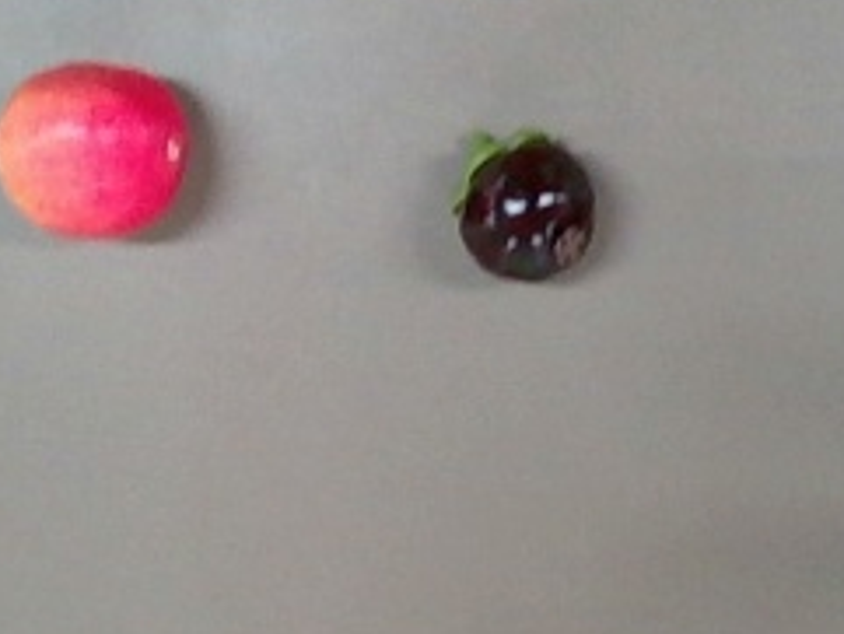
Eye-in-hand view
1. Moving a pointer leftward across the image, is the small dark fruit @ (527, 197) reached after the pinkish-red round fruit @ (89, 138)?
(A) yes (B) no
B
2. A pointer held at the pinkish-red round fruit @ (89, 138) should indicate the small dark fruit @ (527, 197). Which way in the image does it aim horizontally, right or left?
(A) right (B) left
A
